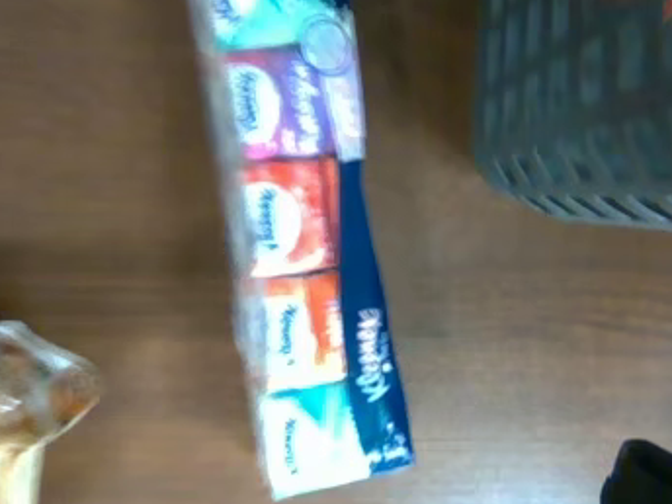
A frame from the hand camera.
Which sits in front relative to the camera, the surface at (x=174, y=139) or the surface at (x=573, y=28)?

surface at (x=573, y=28)

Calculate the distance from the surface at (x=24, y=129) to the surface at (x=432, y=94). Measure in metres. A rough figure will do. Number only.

0.23

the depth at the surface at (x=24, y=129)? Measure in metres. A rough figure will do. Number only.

0.33

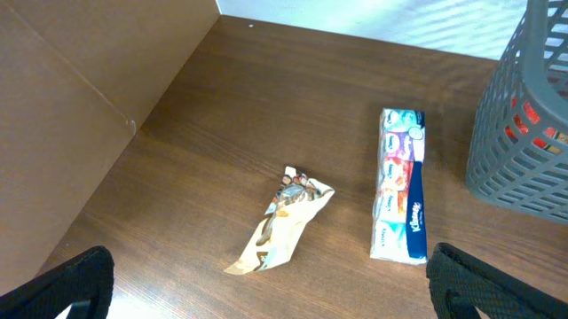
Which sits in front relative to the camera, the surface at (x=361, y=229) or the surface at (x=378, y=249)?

surface at (x=378, y=249)

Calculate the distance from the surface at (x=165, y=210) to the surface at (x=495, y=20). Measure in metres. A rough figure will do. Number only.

0.74

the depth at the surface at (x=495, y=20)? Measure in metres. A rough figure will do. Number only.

0.55

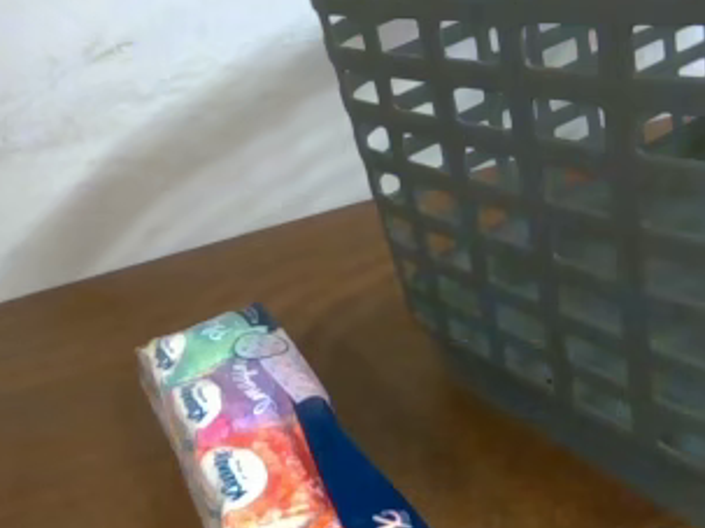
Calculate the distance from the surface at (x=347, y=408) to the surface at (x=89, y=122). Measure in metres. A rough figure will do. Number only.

0.32

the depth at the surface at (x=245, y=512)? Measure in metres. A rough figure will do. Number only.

0.27

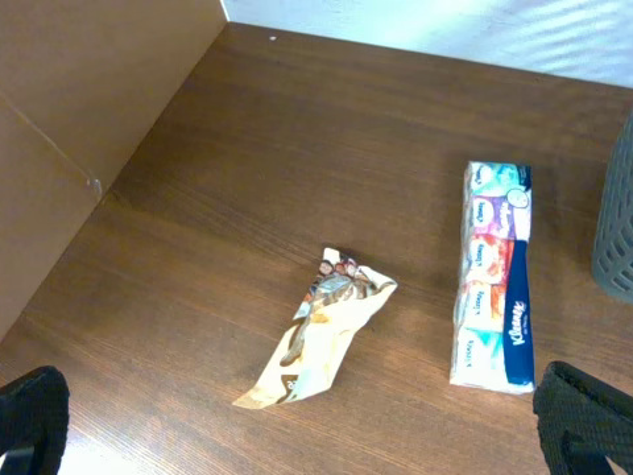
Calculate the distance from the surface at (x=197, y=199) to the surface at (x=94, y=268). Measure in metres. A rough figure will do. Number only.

0.17

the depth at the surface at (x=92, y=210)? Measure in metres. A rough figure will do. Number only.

0.67

